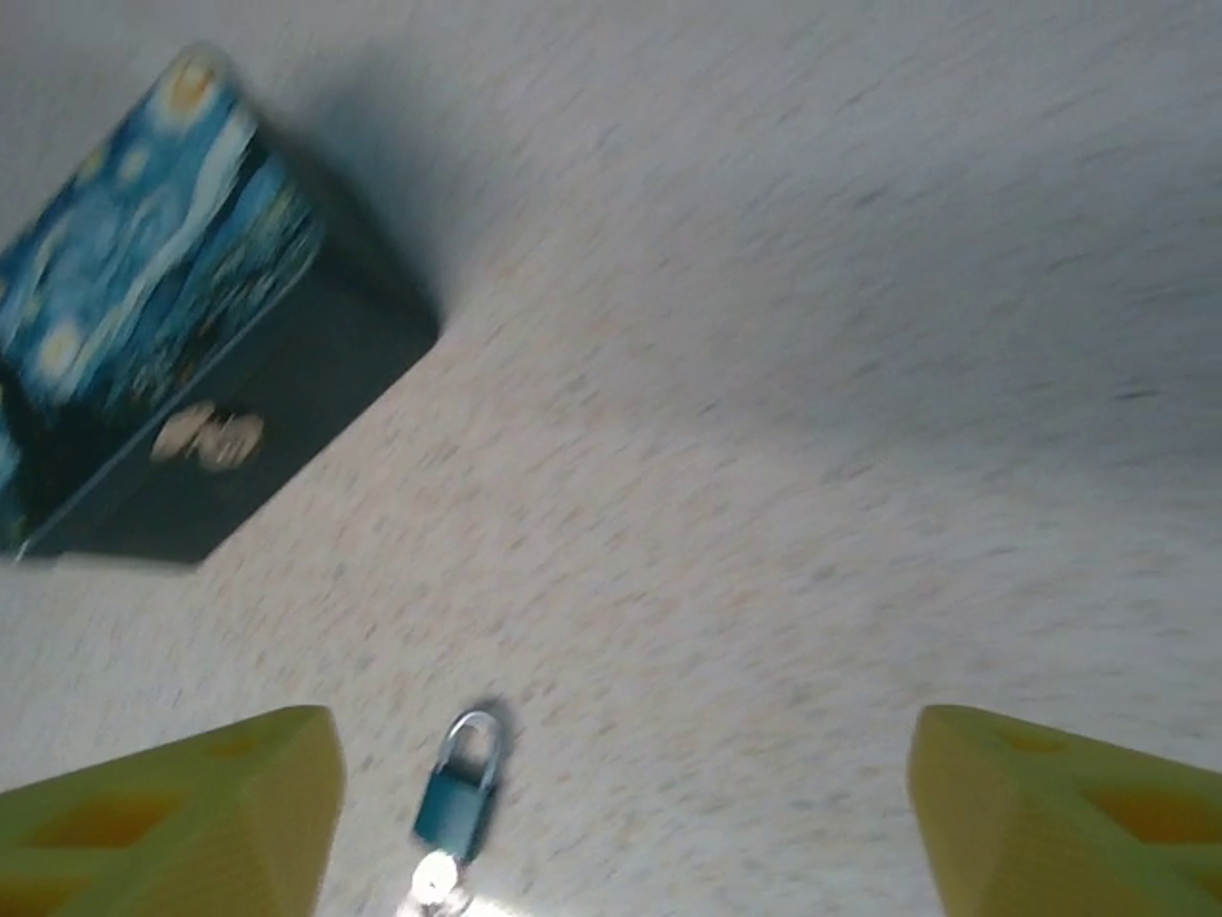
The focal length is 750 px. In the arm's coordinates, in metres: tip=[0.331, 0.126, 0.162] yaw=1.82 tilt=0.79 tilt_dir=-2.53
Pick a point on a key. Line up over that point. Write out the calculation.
Key: pixel (436, 883)
Going straight down, the gripper lands at: (790, 700)
Gap right in the image ≈ -0.127 m
Gap up in the image ≈ -0.062 m
Image right, in the arm's axes = (cos(yaw), sin(yaw)) = (cos(1.82), sin(1.82)) = (-0.247, 0.969)
Image up, in the arm's axes = (-sin(yaw), cos(yaw)) = (-0.969, -0.247)
Move = gap right × image right + gap up × image up = -0.127 × (-0.247, 0.969) + (-0.062) × (-0.969, -0.247) = (0.091, -0.108) m
New position = tip + move = (0.331, 0.126) + (0.091, -0.108) = (0.422, 0.018) m
Distance to move = √(0.091² + (-0.108)²) = 0.141 m
Lined up already (within 0.02 m)? 0.141 ≥ 0.02, so no
